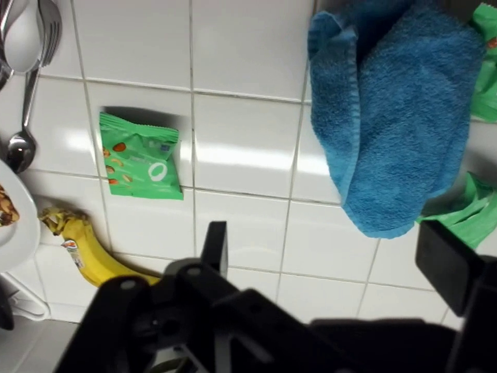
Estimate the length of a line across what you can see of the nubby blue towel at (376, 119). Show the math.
Real size: about 14.0 cm
Edges: (311, 119), (469, 119)
Size in pixels = 469 - 311 = 158 px
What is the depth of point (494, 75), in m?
0.33
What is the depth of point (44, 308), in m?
0.56
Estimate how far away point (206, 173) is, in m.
0.43
